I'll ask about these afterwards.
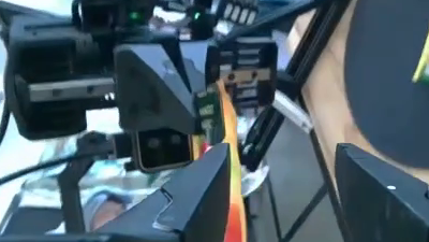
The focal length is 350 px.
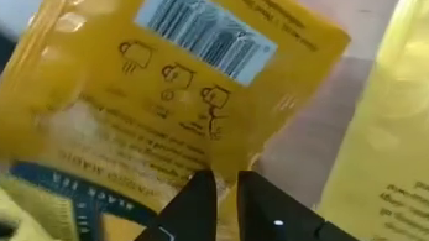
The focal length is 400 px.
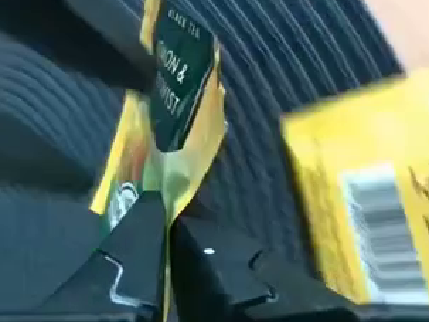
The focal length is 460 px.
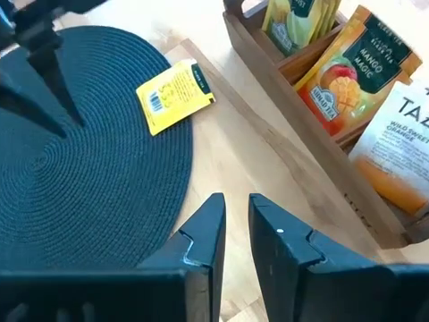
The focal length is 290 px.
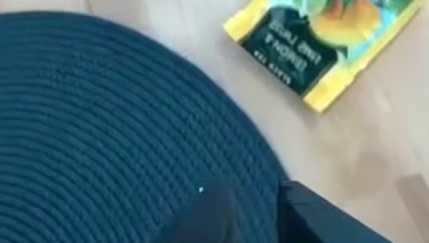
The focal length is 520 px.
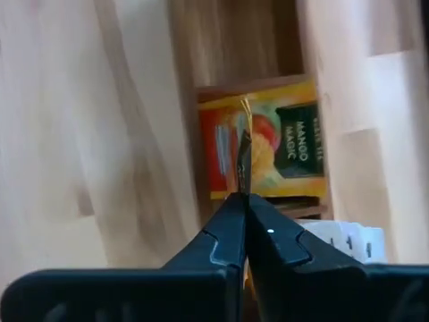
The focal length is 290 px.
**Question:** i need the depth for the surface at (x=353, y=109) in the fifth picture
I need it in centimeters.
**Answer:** about 23.0cm

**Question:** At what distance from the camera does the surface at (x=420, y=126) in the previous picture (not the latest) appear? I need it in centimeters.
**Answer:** about 22.0cm

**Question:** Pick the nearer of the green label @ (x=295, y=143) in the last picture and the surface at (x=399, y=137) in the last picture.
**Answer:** the green label @ (x=295, y=143) in the last picture

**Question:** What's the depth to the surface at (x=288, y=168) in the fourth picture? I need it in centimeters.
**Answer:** about 26.1cm

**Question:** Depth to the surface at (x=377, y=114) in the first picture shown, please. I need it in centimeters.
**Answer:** about 46.6cm

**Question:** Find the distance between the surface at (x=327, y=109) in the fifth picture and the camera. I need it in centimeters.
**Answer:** about 23.4cm

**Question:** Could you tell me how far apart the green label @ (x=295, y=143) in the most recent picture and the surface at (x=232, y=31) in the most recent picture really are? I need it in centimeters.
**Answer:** about 9.3cm

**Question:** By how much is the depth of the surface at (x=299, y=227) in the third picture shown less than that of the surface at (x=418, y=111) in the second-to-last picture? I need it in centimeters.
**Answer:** 9.6cm

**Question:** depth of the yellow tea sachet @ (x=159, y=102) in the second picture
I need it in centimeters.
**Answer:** about 9.0cm

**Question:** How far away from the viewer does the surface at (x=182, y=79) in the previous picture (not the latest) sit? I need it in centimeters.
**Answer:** about 25.9cm

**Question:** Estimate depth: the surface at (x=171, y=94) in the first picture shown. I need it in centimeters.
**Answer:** about 20.1cm

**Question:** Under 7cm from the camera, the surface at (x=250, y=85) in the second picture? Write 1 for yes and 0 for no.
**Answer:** 0

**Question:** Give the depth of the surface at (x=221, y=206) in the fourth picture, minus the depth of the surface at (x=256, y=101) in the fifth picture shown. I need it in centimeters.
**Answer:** -15.4cm

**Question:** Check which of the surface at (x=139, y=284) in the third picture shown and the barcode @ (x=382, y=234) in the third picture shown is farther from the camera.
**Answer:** the barcode @ (x=382, y=234) in the third picture shown

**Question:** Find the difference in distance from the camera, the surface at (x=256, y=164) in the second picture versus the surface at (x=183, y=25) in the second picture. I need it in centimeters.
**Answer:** about 3.6cm

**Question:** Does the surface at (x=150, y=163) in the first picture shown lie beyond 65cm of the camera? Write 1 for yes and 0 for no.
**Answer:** 0

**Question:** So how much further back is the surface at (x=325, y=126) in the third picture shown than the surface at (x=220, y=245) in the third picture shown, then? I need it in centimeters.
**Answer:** about 4.0cm

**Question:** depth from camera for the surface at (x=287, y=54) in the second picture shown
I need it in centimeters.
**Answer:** about 9.0cm

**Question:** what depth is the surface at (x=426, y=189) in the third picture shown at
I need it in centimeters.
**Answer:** about 10.5cm

